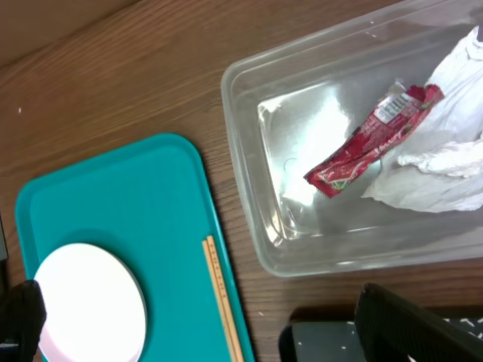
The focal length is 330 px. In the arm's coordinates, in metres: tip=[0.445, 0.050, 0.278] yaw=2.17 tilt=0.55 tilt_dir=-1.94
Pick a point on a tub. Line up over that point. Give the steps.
Tub: pixel (252, 201)
Spot straight below the gripper: (283, 215)
Offset right in the picture ≈ -0.018 m
Offset up in the picture ≈ 0.020 m
Picture right, in the arm's axes = (cos(yaw), sin(yaw)) = (cos(2.17), sin(2.17)) = (-0.564, 0.826)
Picture up, in the arm's axes = (-sin(yaw), cos(yaw)) = (-0.826, -0.564)
Move = offset right × picture right + offset up × picture up = -0.018 × (-0.564, 0.826) + 0.020 × (-0.826, -0.564) = (-0.006, -0.026) m
Target = tip + move = (0.445, 0.050) + (-0.006, -0.026) = (0.439, 0.024) m
Length of the move = √((-0.006)² + (-0.026)²) = 0.027 m
Lined up already (within 0.02 m)? 0.027 ≥ 0.02, so no
